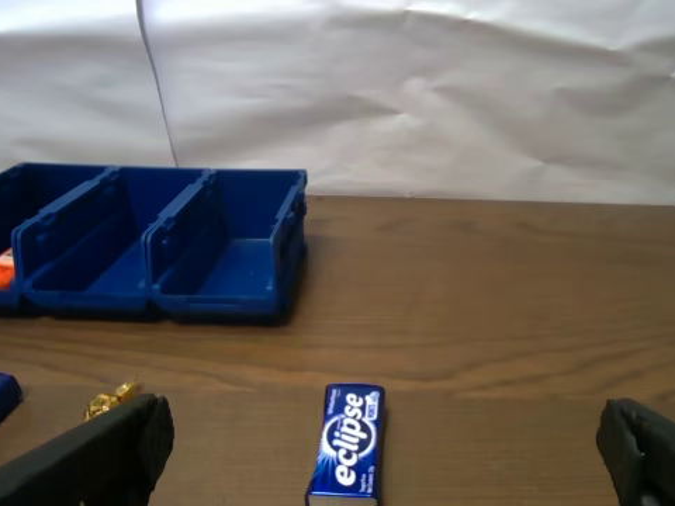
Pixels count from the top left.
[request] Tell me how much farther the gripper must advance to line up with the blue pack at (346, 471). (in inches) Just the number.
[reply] 3.3
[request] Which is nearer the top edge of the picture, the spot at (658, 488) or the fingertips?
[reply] the fingertips
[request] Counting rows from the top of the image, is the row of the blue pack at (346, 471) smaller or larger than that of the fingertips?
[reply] larger
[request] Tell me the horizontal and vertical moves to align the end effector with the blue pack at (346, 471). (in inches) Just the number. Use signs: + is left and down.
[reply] 1.0, 5.4
